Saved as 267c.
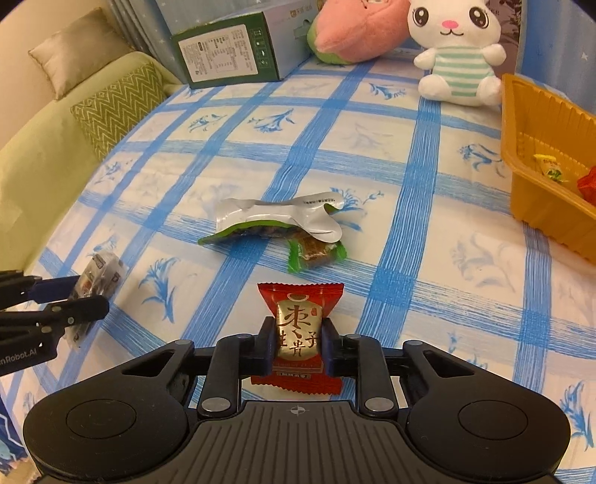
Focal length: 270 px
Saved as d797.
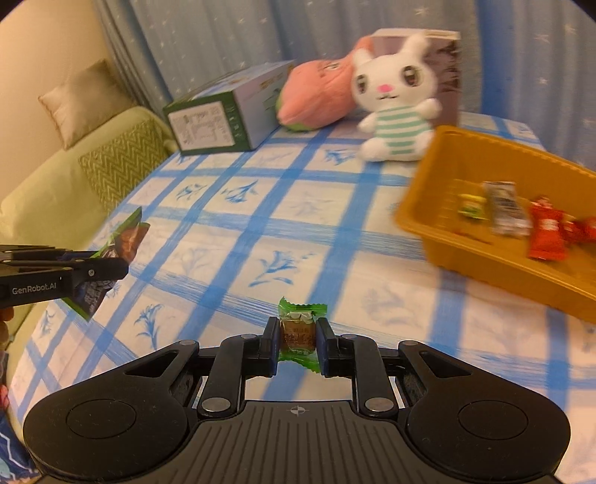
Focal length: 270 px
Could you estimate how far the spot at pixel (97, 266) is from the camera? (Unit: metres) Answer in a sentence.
The distance from the camera to the spot at pixel (97, 266) is 0.168 m.
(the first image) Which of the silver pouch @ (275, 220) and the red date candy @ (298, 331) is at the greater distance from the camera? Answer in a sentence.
Ranking the silver pouch @ (275, 220) and the red date candy @ (298, 331) by depth, the farther comes out as the silver pouch.
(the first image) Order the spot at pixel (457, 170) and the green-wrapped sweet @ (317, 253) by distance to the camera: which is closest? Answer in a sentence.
The spot at pixel (457, 170) and the green-wrapped sweet @ (317, 253) differ in depth, and the closer of them is the green-wrapped sweet @ (317, 253).
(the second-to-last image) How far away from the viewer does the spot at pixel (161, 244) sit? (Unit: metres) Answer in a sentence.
The distance from the camera to the spot at pixel (161, 244) is 0.246 m.
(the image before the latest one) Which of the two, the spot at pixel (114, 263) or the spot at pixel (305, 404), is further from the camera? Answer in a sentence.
As for the spot at pixel (114, 263) and the spot at pixel (305, 404), the farther away is the spot at pixel (114, 263).
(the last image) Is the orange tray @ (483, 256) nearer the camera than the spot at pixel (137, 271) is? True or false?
true
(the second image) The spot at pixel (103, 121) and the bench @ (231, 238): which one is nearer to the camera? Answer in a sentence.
Checking the spot at pixel (103, 121) against the bench @ (231, 238), the one with less depth is the bench @ (231, 238).
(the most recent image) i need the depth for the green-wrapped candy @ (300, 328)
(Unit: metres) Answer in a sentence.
From the lens, the green-wrapped candy @ (300, 328) is about 0.132 m away.
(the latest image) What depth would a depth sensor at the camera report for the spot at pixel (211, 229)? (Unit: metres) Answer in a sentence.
Relative to the camera, the spot at pixel (211, 229) sits at a depth of 0.366 m.
